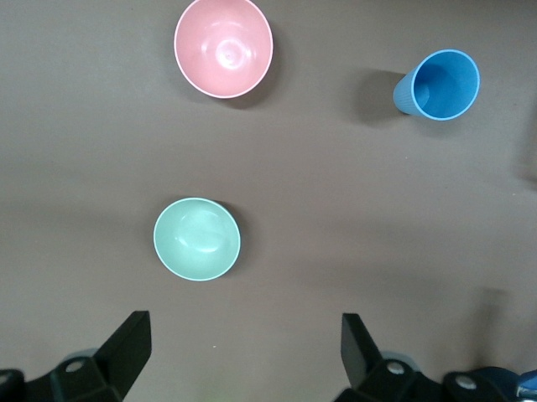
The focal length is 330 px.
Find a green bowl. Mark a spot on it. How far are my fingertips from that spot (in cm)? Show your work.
Where the fingertips would meet: at (249, 320), depth ≈ 16.4 cm
Green bowl: at (196, 236), depth ≈ 55.0 cm
Forward = object depth - fingertip depth = 55.0 - 16.4 = 38.6 cm
Right of the fingertips ≈ -11.4 cm
Down from the fingertips ≈ -0.2 cm
Total distance = √(forward² + right² + down²) = √(38.6² + (-11.4)² + (-0.2)²) = 40.2 cm
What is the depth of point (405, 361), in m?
0.593
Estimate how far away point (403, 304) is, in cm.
56.9
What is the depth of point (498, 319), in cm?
56.9
